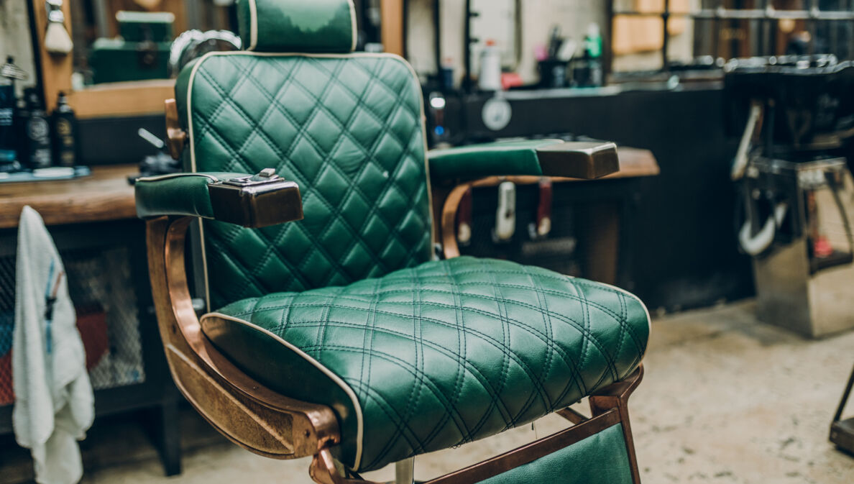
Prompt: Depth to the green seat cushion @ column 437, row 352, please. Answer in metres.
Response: Roughly 1.277 metres.

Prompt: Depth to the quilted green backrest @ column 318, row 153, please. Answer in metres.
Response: Roughly 1.684 metres.

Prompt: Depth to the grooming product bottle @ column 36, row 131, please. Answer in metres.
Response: Roughly 2.066 metres.

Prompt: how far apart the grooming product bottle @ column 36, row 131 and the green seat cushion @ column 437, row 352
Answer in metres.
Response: Roughly 1.248 metres.

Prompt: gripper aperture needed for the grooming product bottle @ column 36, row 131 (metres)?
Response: Roughly 0.057 metres.

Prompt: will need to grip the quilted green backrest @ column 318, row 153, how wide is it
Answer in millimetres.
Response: Roughly 476 millimetres.

